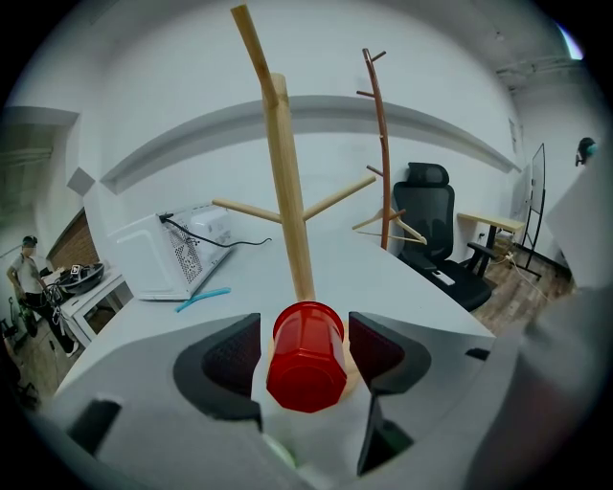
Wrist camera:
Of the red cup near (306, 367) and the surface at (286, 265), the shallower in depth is the red cup near (306, 367).
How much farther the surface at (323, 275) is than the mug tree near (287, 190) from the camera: thirty centimetres.
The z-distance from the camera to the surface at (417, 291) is twenty-eight centimetres.
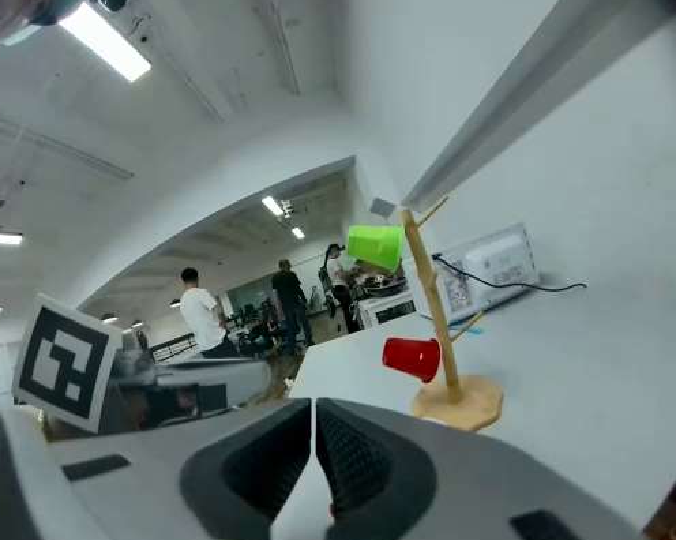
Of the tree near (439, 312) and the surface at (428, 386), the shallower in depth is the tree near (439, 312).
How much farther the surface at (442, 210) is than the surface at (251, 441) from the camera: one hundred forty-two centimetres.
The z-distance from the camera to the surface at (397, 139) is one hundred forty-one centimetres.
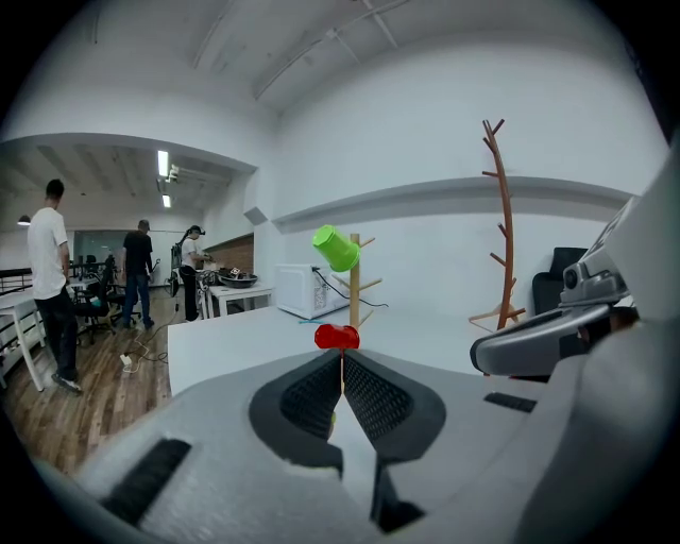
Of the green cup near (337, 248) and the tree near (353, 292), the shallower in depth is the green cup.
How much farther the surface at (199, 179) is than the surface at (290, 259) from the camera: eighty-two centimetres.
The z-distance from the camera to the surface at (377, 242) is one hundred eleven centimetres.
